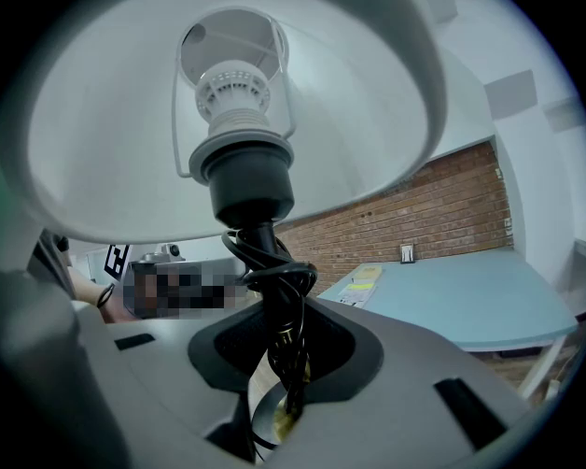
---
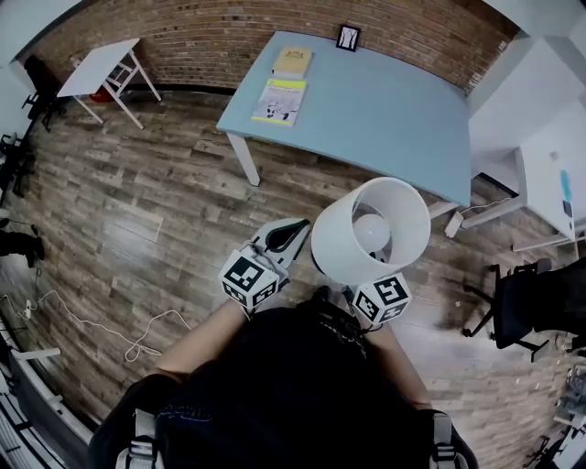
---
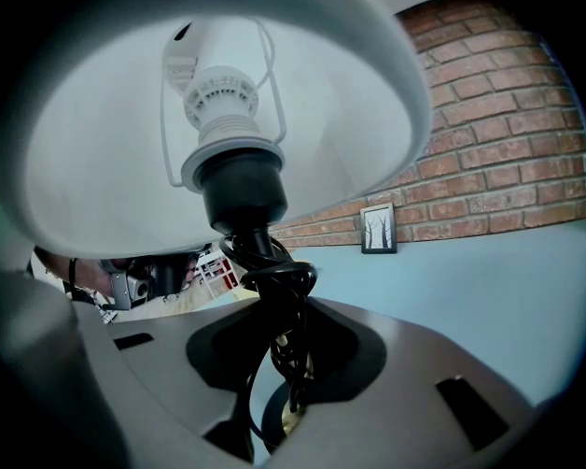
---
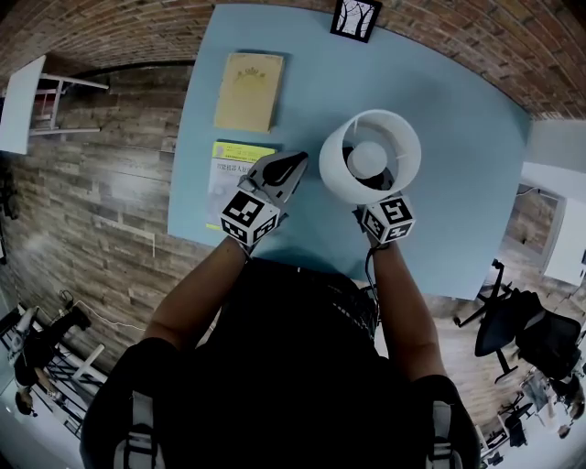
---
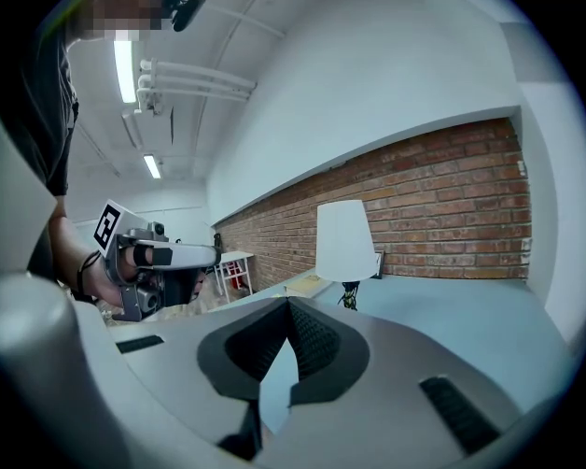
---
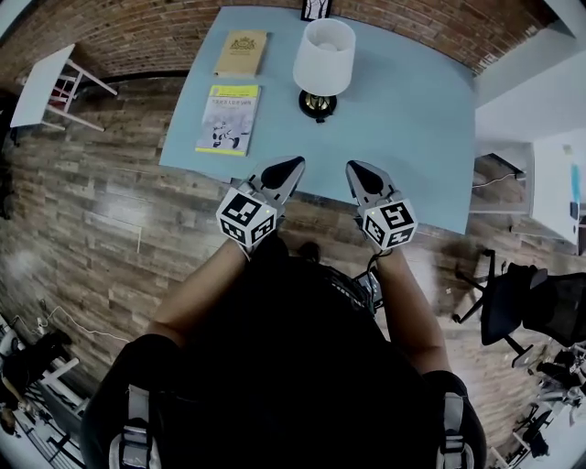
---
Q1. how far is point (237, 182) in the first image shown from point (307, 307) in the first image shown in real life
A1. Approx. 93 mm

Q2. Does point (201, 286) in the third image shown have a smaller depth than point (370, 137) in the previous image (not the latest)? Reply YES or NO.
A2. NO

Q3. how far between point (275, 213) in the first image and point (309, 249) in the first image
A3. Approx. 1808 mm

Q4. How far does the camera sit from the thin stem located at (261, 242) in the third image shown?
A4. Approx. 90 mm

